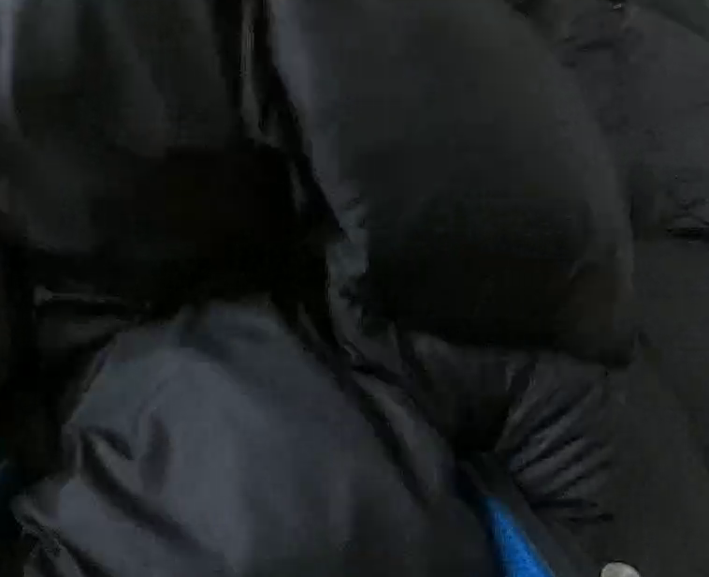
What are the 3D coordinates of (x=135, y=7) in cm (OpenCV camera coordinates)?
(-3.3, -4.6, 8.1)

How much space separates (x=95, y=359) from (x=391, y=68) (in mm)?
74

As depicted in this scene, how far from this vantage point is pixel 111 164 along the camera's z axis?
9.0cm

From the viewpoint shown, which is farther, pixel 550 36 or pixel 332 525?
pixel 550 36

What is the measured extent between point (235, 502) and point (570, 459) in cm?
6.3

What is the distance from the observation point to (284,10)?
0.277 ft

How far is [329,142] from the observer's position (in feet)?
0.289

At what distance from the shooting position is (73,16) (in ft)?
0.260

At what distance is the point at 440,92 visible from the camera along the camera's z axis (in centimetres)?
9.0

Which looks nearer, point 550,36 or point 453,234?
point 453,234

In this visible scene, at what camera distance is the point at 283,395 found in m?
0.088

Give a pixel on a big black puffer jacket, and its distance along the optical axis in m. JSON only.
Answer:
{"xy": [216, 168], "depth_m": 0.094}

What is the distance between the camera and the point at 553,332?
10.2 centimetres

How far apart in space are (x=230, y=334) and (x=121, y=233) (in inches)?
1.05

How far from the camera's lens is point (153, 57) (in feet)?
0.278

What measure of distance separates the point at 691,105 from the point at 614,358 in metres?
0.272

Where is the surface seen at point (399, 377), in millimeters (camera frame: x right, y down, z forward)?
(8, 15, 97)

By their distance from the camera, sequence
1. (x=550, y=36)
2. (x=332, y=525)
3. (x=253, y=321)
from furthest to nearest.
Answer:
(x=550, y=36), (x=253, y=321), (x=332, y=525)
